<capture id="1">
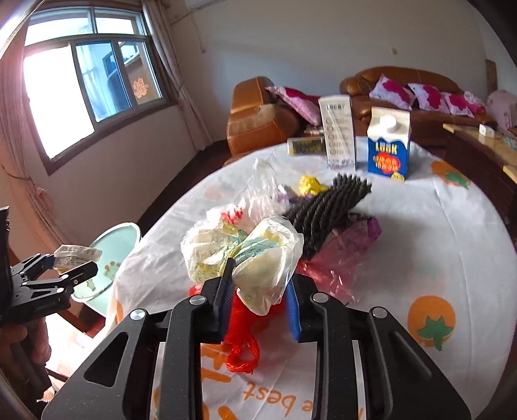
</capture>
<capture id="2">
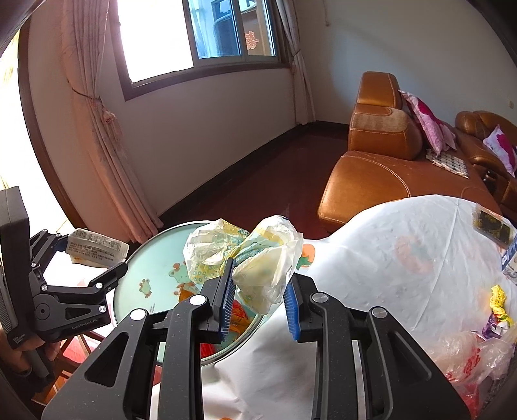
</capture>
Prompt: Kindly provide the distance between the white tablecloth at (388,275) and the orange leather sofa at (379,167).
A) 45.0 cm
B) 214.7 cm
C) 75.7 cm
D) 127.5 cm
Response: C

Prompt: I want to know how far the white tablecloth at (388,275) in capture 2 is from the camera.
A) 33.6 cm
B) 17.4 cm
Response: B

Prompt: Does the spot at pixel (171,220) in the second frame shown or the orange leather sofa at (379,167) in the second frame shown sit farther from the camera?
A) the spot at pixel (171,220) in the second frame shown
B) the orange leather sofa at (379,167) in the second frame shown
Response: A

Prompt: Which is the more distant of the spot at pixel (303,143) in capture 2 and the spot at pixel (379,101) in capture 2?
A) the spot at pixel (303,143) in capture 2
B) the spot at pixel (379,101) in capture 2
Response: A

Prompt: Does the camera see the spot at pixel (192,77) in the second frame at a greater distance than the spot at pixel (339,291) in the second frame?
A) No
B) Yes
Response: B

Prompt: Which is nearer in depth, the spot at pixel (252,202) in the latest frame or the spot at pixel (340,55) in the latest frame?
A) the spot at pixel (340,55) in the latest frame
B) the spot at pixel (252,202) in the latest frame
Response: B

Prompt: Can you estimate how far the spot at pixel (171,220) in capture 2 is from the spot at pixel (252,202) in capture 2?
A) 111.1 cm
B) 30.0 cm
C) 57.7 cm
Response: C

